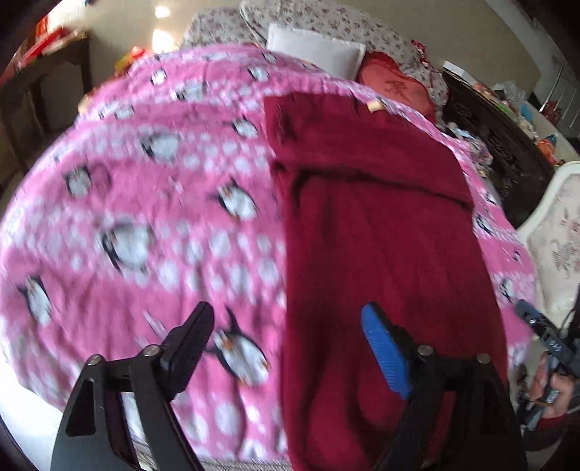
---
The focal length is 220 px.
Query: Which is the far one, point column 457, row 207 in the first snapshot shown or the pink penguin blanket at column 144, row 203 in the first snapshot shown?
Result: Point column 457, row 207 in the first snapshot shown, I'd say.
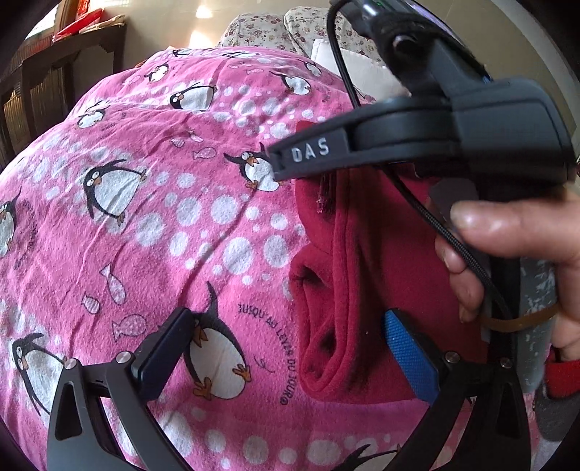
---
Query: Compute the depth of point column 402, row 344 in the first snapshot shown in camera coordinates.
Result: It's about 7.5 centimetres away.
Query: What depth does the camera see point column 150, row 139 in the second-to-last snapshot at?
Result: 21.5 centimetres from the camera.
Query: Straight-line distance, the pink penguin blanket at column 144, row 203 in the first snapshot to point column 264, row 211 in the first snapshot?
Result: ~11.9 centimetres
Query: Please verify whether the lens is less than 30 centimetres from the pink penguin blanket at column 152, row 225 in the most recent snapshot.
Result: Yes
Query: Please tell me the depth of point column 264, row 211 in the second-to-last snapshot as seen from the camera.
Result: Estimated at 20.9 centimetres.
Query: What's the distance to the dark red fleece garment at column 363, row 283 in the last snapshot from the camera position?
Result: 9.8 centimetres from the camera.
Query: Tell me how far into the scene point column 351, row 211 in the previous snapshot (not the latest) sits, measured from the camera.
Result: Estimated at 22.5 centimetres.
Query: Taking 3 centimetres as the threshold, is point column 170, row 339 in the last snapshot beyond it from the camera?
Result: Yes
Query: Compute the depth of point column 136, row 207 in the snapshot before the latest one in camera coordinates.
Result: Approximately 17.5 centimetres.
